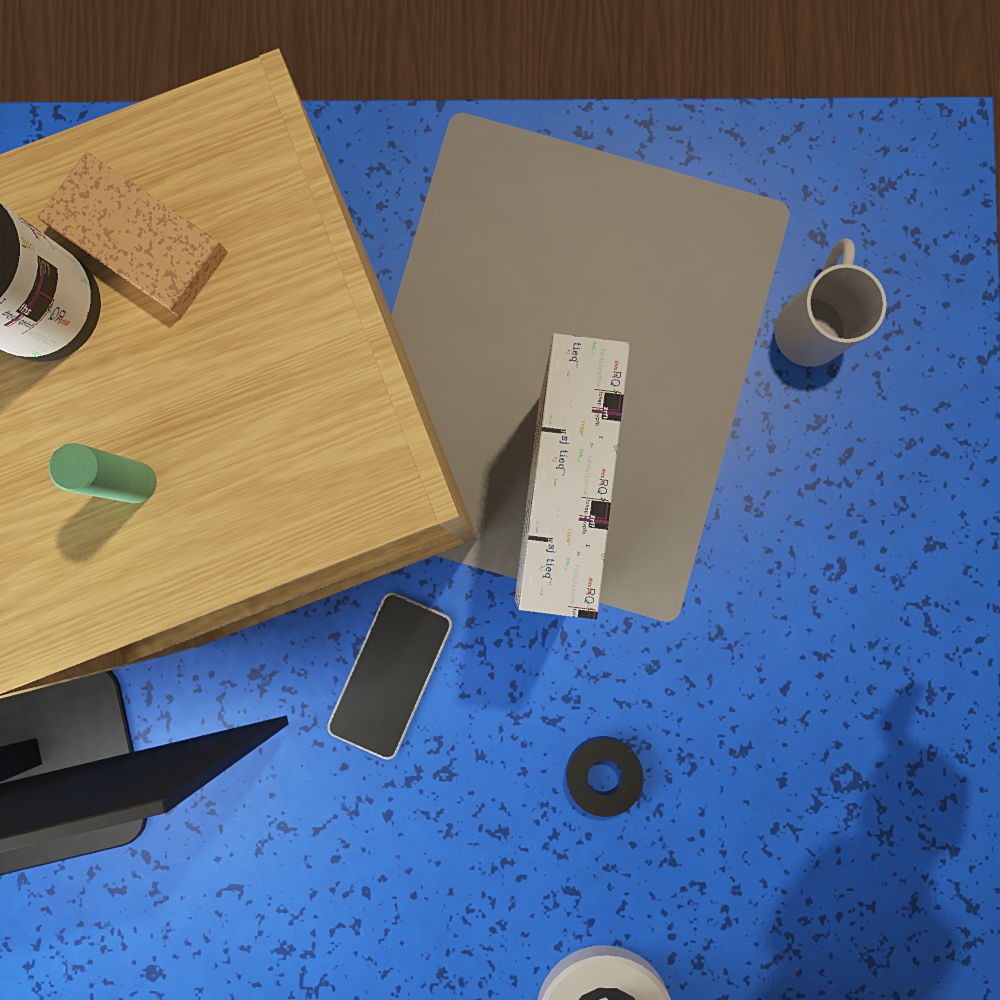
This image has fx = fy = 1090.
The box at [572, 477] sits 751 millimetres from the camera.
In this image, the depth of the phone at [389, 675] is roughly 1014 millimetres.
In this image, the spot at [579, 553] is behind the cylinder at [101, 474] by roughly 242 millimetres.
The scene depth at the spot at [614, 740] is 999 millimetres.
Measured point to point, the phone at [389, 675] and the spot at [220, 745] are 233 millimetres apart.
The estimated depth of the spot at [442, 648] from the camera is 1017 millimetres.
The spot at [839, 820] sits 1013 millimetres from the camera.
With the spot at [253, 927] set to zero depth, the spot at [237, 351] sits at -417 millimetres.
